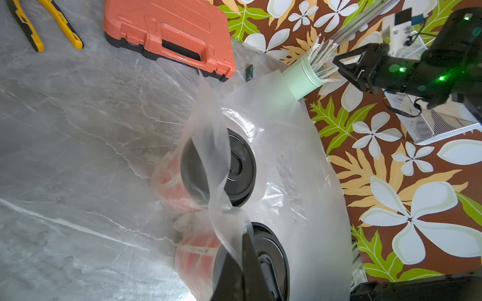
For alignment with the orange toolbox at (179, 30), how much vertical motion in the tool frame does the gripper need? Answer in a sentence. -> In the gripper frame, the vertical correction needed to align with the orange toolbox is 0.135 m up.
Is the orange toolbox leftward or rightward of the gripper? Answer in a sentence. -> Relative to the gripper, the orange toolbox is on the left.
How far does the arm still need to advance before the fingertips are even with the orange toolbox? Answer in a sentence. -> The remaining forward travel before the fingers are even with the orange toolbox is 0.355 m.
